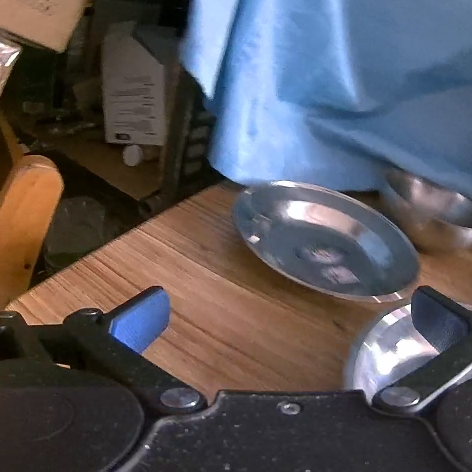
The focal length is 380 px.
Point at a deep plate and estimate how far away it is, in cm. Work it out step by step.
Location: (323, 239)
Edges: (233, 208), (417, 272)
Size in pixels = sqrt((417 - 233)^2 + (272 - 208)^2) = 195 px
True size ≈ 15.5 cm
Depth = focal length * true size / size in pixels = 380 * 15.5 / 195 = 30.2 cm
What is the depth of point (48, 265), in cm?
56.0
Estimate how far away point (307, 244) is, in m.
0.314
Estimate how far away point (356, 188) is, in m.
0.430
